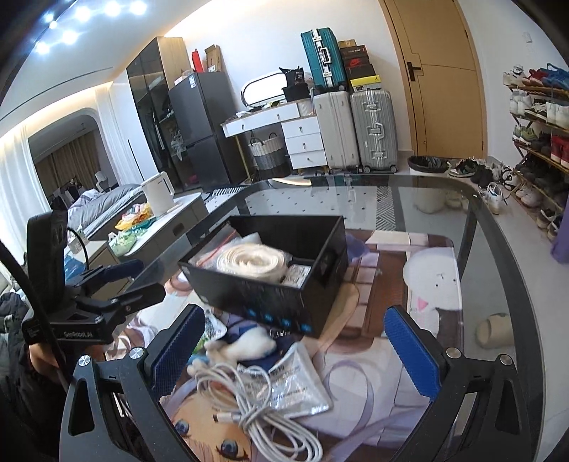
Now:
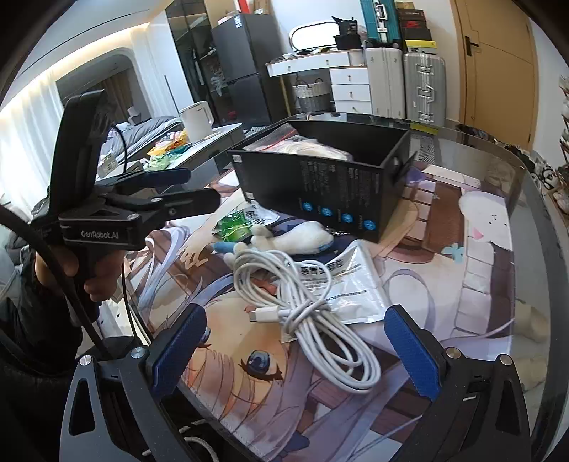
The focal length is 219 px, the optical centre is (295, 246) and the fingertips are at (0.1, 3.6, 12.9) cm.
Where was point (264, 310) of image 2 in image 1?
[222, 415]
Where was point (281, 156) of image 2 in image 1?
[219, 274]
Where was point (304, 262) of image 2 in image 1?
[252, 369]
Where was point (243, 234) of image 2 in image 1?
[200, 345]
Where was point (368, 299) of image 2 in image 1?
[309, 395]
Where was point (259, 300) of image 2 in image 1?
[219, 404]
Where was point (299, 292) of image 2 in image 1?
[246, 402]
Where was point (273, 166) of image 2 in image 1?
[215, 280]
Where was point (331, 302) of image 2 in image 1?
[278, 401]
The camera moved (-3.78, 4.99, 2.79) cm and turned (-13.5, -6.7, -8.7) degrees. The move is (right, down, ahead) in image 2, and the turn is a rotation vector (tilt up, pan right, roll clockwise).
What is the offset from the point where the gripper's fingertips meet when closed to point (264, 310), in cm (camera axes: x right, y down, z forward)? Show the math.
Same point in image 1: (222, 415)
Lens distortion: too large to triangulate
Depth by eye: about 12.9 cm
Right of the camera = (x - centre x) * depth / focal length = (264 - 295) * 12.9 / 219 = -1.8 cm
Down from the camera = (y - centre y) * depth / focal length = (310 - 246) * 12.9 / 219 = 3.8 cm
From the fingertips = (right, down, depth) - fingertips = (-1.8, 3.8, 12.9) - (0.1, 3.6, 12.9) = (-1.9, 0.2, 0.0) cm
Is that point where the fingertips would close? maybe
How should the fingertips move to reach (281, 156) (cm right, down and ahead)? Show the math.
Same point in image 1: (219, 274)
Lens distortion: too large to triangulate
Depth by eye: about 18.5 cm
Right of the camera: about -1.2 cm
Down from the camera: about -8.1 cm
From the fingertips = (right, down, depth) - fingertips = (-1.2, -8.1, 18.5) - (0.1, 3.6, 12.9) = (-1.3, -11.7, 5.6) cm
Is that point where the fingertips would close? no
